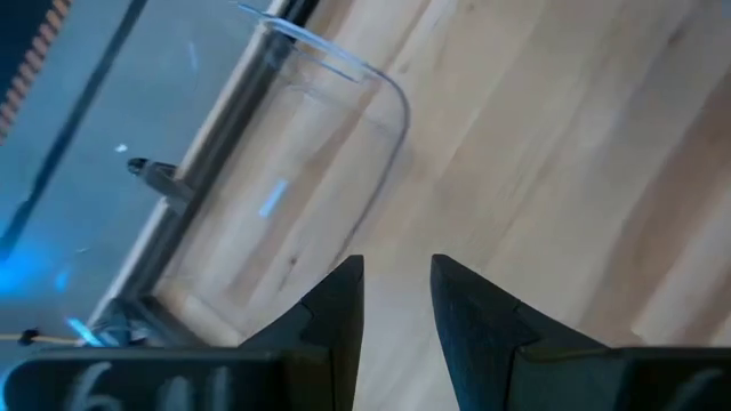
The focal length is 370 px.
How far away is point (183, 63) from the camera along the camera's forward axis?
1.435 meters

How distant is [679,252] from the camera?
0.265 metres

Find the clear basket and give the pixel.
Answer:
(331, 109)

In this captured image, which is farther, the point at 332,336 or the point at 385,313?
the point at 385,313

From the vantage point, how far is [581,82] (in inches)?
11.38

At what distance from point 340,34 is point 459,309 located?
1.052 feet

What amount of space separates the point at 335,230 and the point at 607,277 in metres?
0.218

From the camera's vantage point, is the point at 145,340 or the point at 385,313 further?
the point at 145,340

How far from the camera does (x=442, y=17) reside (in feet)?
1.047

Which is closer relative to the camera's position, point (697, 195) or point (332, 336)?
point (332, 336)

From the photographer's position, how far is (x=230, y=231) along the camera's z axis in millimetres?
354

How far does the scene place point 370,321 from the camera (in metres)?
0.316

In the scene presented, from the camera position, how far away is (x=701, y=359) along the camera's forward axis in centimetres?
3.5

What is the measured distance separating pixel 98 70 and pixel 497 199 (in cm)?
184.3

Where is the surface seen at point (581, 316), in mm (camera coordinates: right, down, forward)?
(162, 82, 277)

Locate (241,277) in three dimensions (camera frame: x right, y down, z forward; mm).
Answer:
(-119, 65, 347)

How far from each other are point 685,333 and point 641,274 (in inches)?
1.91

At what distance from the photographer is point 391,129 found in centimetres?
32.3
